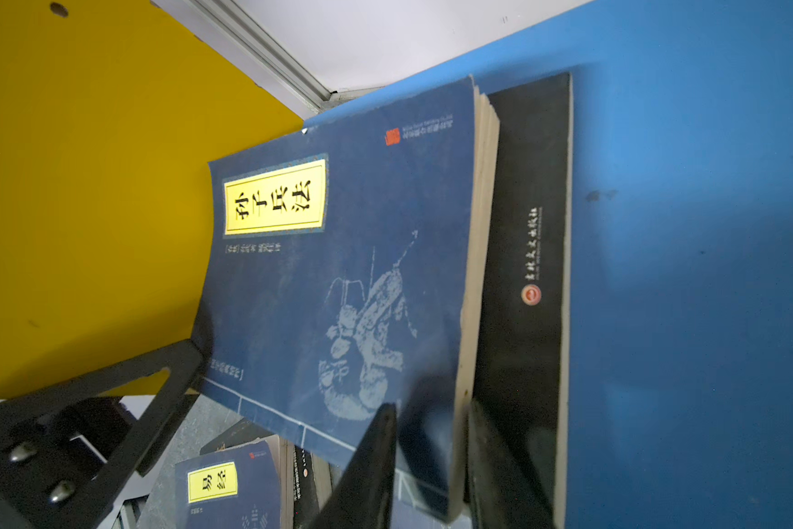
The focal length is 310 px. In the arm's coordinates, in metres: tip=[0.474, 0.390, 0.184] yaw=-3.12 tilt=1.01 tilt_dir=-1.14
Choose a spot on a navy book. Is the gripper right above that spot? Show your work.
Navy book: pixel (339, 319)
Spot straight below the gripper: (426, 421)
Gap right in the picture ≈ -0.039 m
Gap up in the picture ≈ 0.033 m
Picture right, in the arm's axes = (cos(yaw), sin(yaw)) = (cos(-3.12), sin(-3.12)) = (-1.000, -0.022)
Picture up, in the arm's axes = (-sin(yaw), cos(yaw)) = (0.022, -1.000)
Move = gap right × picture right + gap up × picture up = -0.039 × (-1.000, -0.022) + 0.033 × (0.022, -1.000) = (0.040, -0.032) m
New position = tip + move = (0.474, 0.390) + (0.040, -0.032) = (0.514, 0.358) m
Length of the move = √(0.040² + (-0.032)²) = 0.051 m
Lined up (within 0.02 m)? 0.051 ≥ 0.02, so no
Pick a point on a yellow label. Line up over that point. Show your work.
Yellow label: pixel (278, 200)
Spot straight below the gripper: (426, 421)
Gap right in the picture ≈ -0.084 m
Gap up in the picture ≈ 0.096 m
Picture right, in the arm's axes = (cos(yaw), sin(yaw)) = (cos(-3.12), sin(-3.12)) = (-1.000, -0.022)
Picture up, in the arm's axes = (-sin(yaw), cos(yaw)) = (0.022, -1.000)
Move = gap right × picture right + gap up × picture up = -0.084 × (-1.000, -0.022) + 0.096 × (0.022, -1.000) = (0.086, -0.094) m
New position = tip + move = (0.474, 0.390) + (0.086, -0.094) = (0.560, 0.296) m
Length of the move = √(0.086² + (-0.094)²) = 0.127 m
Lined up before the move (within 0.02 m)? 0.127 ≥ 0.02, so no
